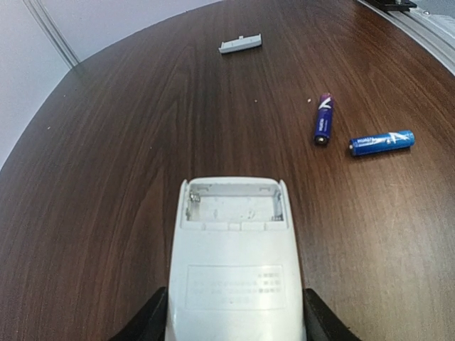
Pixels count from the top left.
Input: Scanning the image from left to right, is the batteries passed before the white remote control?
A) yes
B) no
Output: B)
Input: To get the batteries out of the picture by the longest sideways route, do I slide it right or left?
A) right
B) left
Output: B)
